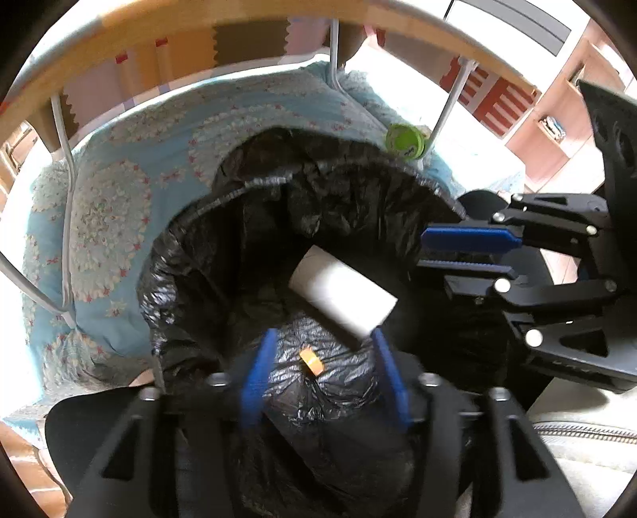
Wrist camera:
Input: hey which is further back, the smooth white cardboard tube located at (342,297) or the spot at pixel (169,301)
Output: the smooth white cardboard tube located at (342,297)
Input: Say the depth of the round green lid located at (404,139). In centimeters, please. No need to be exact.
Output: 38 cm
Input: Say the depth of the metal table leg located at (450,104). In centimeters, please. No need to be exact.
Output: 28 cm
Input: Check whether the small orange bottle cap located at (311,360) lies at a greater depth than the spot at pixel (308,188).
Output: yes
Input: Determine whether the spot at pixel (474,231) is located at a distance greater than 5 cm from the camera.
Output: yes
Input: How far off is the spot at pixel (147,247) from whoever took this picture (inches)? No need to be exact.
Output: 10 in
